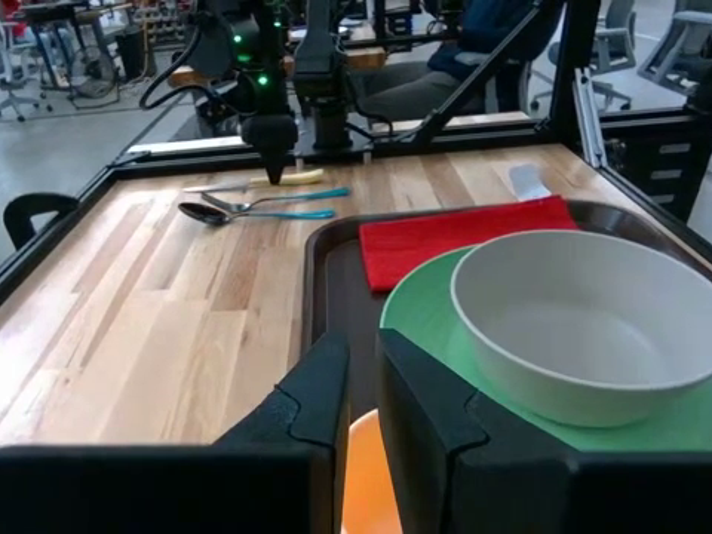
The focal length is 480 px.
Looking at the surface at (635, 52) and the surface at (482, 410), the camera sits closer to the surface at (482, 410).
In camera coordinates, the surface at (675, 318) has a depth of 348 mm.
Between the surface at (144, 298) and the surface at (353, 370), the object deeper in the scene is the surface at (144, 298).
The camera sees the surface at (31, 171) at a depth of 3368 mm.
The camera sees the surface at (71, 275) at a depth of 540 mm.
